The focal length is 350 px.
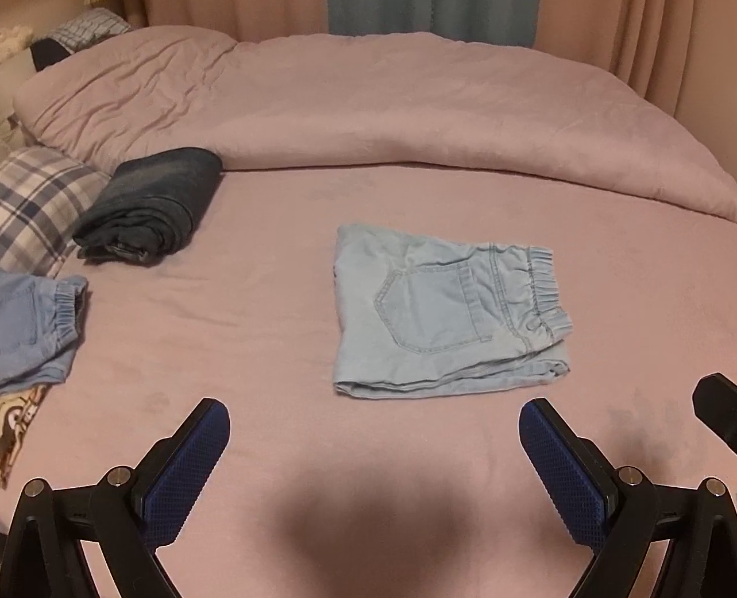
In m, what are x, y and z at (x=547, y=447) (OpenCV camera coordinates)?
(0.053, 0.044, 0.089)

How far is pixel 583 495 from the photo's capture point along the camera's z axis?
0.220 ft

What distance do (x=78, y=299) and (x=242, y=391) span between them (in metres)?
0.337

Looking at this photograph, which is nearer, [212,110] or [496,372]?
[496,372]

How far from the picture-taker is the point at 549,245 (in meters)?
0.443

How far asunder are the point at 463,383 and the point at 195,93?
89.8 centimetres

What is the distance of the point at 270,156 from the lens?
22.27 inches

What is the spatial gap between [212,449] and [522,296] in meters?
0.342

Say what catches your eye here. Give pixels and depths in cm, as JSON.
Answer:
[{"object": "folded pants", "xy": [445, 311], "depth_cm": 35.1}]

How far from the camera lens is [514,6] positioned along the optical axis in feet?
2.585

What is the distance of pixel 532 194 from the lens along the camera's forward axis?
20.29 inches

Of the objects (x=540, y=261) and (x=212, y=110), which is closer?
(x=540, y=261)

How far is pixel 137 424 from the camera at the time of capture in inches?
12.08

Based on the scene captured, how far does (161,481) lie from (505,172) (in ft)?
2.041

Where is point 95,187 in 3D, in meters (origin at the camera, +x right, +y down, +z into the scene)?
(-0.550, -0.221, 0.529)

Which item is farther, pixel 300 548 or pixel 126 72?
pixel 126 72

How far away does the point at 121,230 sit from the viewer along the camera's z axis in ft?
1.411

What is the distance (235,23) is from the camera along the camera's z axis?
36.96 inches
